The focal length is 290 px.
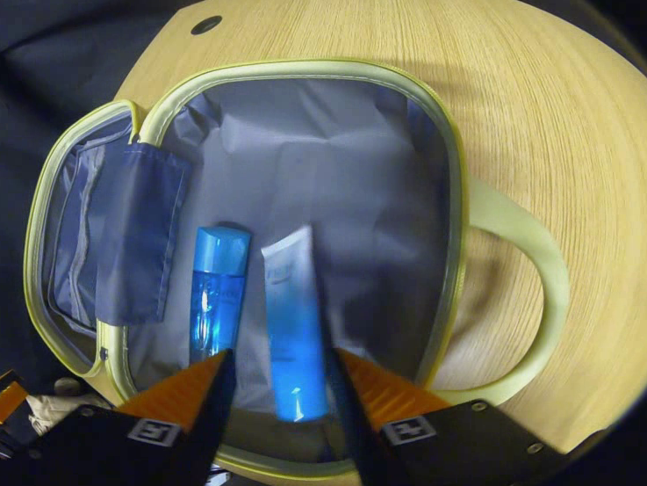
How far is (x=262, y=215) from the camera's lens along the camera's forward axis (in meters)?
0.207

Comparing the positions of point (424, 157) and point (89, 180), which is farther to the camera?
point (89, 180)

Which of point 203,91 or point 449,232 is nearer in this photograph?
point 449,232

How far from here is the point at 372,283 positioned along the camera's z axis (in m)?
0.179

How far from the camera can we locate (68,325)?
0.220 metres

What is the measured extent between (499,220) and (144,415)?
0.189 meters

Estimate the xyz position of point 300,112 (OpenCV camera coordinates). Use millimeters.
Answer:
(-13, -108, 188)

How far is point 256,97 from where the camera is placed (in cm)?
18.4

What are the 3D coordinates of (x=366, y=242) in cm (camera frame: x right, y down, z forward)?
(2.8, -0.1, 18.4)

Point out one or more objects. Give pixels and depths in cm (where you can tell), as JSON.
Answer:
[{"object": "suitcase", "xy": [283, 70], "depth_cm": 15.4}, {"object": "counter", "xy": [548, 88]}, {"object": "blue bottle", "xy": [218, 290], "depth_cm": 18.8}]

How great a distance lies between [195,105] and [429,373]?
26.1 centimetres

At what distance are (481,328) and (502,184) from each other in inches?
4.83

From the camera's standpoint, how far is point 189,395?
0.293ft

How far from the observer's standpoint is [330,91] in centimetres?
16.1

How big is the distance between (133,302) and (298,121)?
0.657 feet

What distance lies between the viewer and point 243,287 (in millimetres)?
201

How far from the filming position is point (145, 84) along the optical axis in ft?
0.979

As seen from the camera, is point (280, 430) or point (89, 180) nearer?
point (280, 430)
